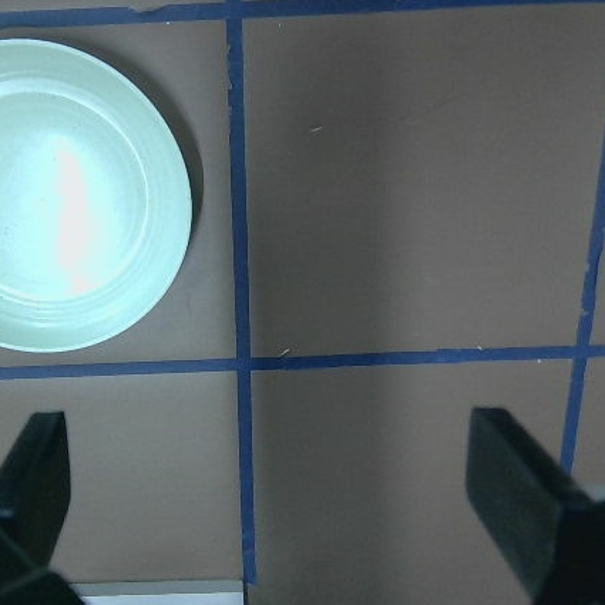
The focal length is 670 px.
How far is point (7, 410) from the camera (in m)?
0.489
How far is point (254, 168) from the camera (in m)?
0.432
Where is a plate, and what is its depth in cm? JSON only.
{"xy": [32, 195], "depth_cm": 43.3}
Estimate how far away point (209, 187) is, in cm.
43.6
